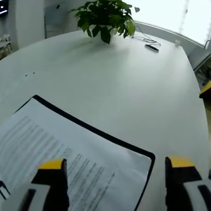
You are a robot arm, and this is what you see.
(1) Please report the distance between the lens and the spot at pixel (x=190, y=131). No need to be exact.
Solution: 21 cm
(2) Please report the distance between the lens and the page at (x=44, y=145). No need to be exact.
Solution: 17 cm
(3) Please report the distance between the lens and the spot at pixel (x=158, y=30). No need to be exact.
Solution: 157 cm
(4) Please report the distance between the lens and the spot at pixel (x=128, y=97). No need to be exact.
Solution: 29 cm
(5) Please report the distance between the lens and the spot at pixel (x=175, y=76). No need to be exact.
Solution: 41 cm
